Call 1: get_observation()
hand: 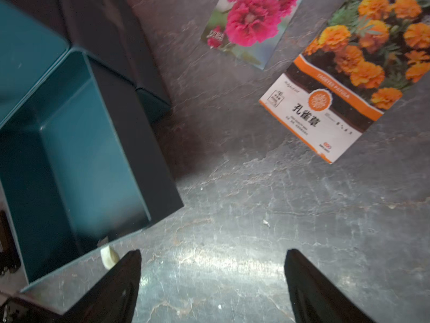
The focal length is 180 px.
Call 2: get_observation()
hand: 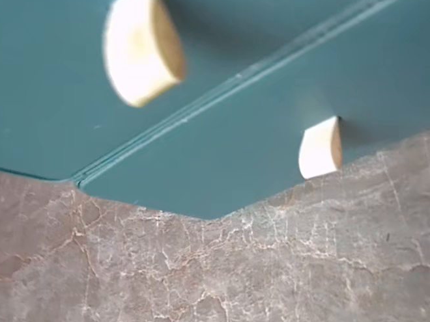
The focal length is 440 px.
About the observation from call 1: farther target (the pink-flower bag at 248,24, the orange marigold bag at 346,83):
the pink-flower bag
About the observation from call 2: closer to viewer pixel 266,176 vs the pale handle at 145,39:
the pale handle at 145,39
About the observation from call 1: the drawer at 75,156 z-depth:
0.24 m
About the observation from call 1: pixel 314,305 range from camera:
0.07 m
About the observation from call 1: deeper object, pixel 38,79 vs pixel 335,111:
pixel 335,111
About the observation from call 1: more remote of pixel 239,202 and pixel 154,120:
pixel 154,120
